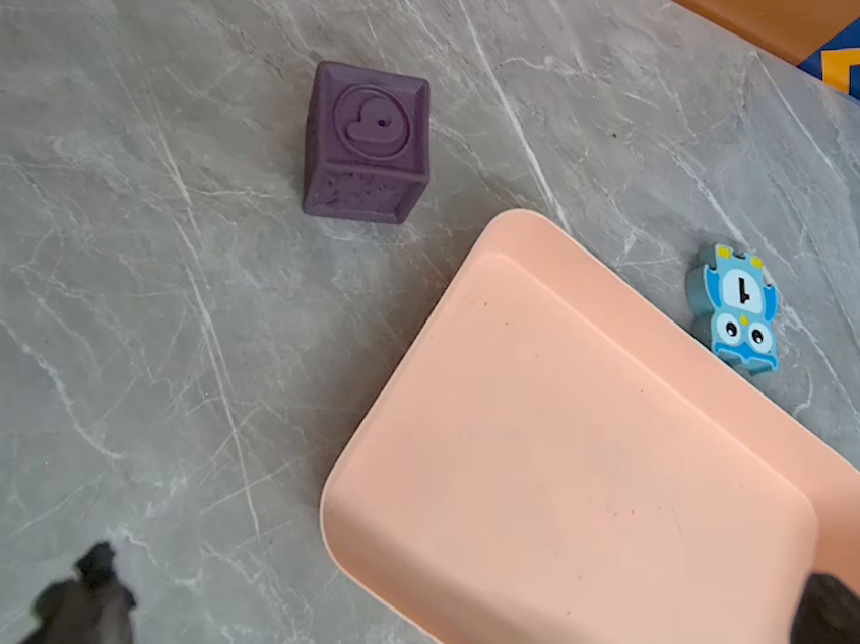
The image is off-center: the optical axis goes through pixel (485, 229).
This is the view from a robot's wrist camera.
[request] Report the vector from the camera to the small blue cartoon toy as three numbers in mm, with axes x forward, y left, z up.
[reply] (415, -158, -33)
